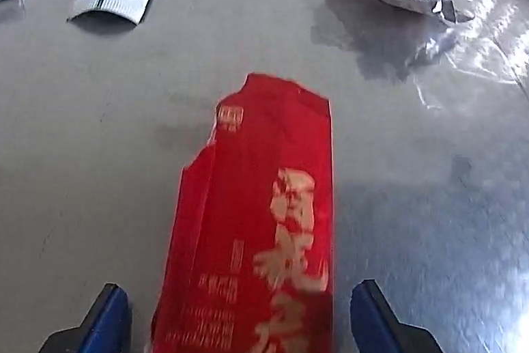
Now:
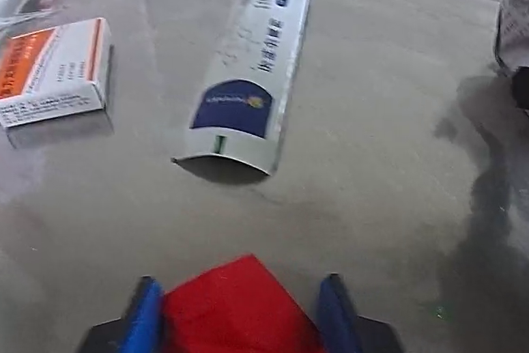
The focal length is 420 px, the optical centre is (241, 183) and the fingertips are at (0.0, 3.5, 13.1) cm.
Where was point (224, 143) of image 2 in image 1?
[104, 1]
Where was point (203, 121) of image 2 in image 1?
out of view
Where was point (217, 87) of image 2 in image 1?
out of view
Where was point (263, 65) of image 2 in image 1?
out of view
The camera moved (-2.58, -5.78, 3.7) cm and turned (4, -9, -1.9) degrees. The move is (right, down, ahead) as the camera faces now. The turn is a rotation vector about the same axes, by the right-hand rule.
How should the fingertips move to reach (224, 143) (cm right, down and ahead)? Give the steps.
In image 1: (104, 1)
Lens distortion: too large to triangulate
Depth by eye ≈ 14.8 cm
Right of the camera = (x - centre x) * depth / focal length = (224 - 241) * 14.8 / 420 = -0.6 cm
Down from the camera = (y - centre y) * depth / focal length = (143 - 183) * 14.8 / 420 = -1.4 cm
From the fingertips = (right, down, depth) - fingertips = (-0.6, -1.4, 14.8) - (0.0, 3.5, 13.1) = (-0.6, -4.9, 1.7) cm
Between the fingers? no
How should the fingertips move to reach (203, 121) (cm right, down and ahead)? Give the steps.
In image 1: out of view, so can't triangulate
Depth by eye ≈ 15.6 cm
Right of the camera = (x - centre x) * depth / focal length = (203 - 241) * 15.6 / 420 = -1.4 cm
Down from the camera = (y - centre y) * depth / focal length = (121 - 183) * 15.6 / 420 = -2.3 cm
From the fingertips = (right, down, depth) - fingertips = (-1.4, -2.3, 15.6) - (0.0, 3.5, 13.1) = (-1.4, -5.8, 2.5) cm
Between the fingers? no
